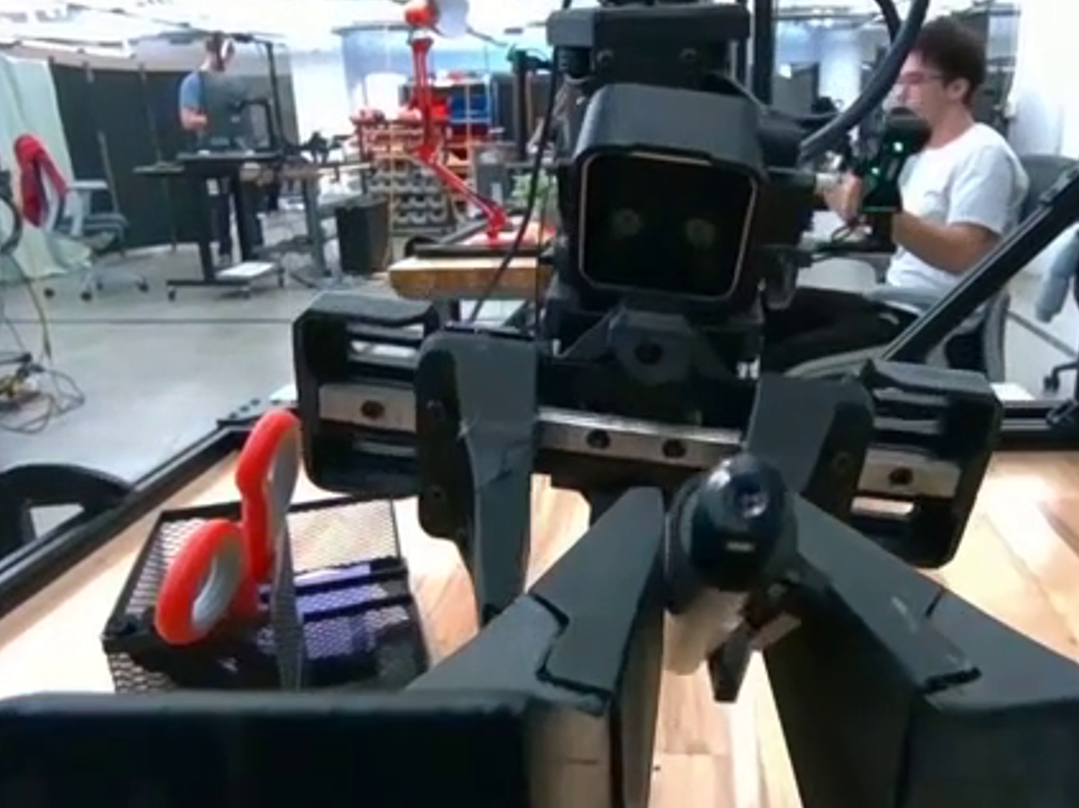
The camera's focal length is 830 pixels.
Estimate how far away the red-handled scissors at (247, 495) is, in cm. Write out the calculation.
Physical size ~ 7.6 cm
Endpoints: (193, 641), (280, 410)
Size in the image = sqrt((280 - 193)**2 + (641 - 410)**2) = 247 px
Depth = focal length * physical size / size in the image = 830 * 7.6 / 247 = 25.5 cm
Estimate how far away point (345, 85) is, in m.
4.942
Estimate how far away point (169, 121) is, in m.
4.878
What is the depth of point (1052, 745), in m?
0.043
